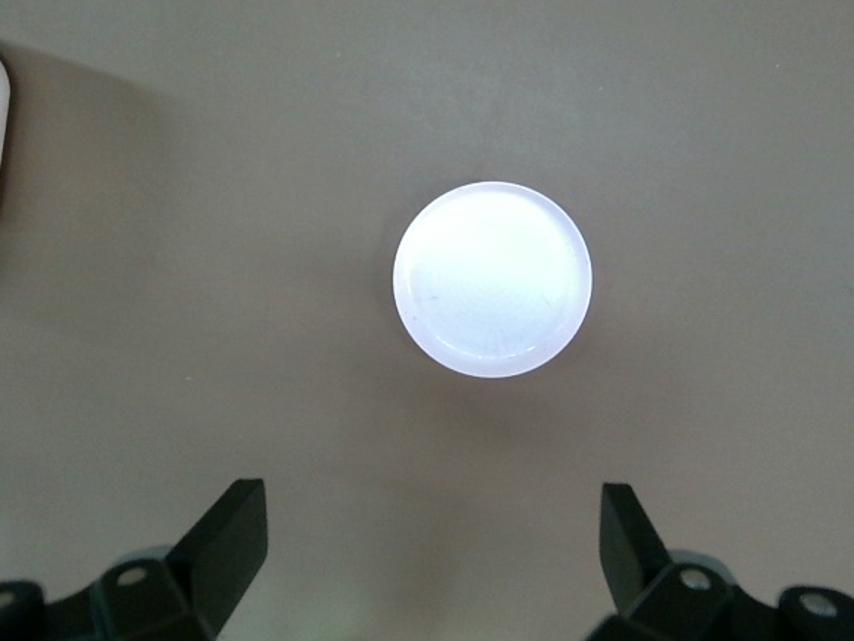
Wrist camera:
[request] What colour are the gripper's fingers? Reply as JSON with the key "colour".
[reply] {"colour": "black"}
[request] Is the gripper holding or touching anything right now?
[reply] No, the gripper is open and isn't holding or touching anything.
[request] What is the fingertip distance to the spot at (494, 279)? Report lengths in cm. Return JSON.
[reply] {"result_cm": 38.8}
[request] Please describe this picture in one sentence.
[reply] A round white object, like a lid or shallow dish, sits on a plain greyish-brown surface, with two dark gripper fingers at the bottom and part of a pale object at the left edge.
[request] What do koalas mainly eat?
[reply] Koalas mainly eat eucalyptus leaves.
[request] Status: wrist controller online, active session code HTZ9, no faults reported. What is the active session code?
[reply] HTZ9
